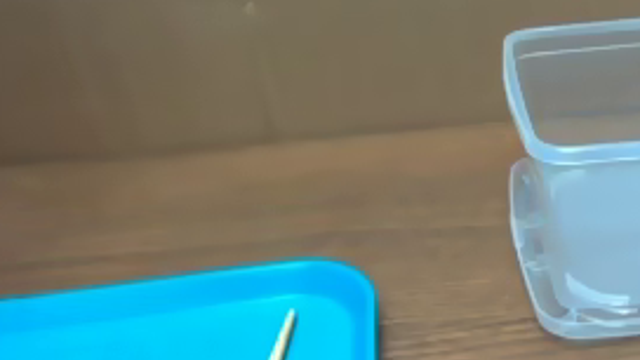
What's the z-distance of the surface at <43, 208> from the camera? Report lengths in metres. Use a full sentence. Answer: The distance from the camera to the surface at <43, 208> is 0.632 meters.
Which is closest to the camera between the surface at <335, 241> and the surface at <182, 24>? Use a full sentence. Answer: Of the surface at <335, 241> and the surface at <182, 24>, the camera is closer to the surface at <335, 241>.
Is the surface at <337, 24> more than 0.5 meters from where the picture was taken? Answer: Yes.
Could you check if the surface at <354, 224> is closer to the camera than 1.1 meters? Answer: Yes.
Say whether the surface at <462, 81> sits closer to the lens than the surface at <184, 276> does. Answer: No.
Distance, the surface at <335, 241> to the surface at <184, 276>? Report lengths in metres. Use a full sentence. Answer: The surface at <335, 241> and the surface at <184, 276> are 0.098 meters apart.
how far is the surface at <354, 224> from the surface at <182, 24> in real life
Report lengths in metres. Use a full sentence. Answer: The segment joining the surface at <182, 24> and the surface at <354, 224> has a length of 0.230 meters.
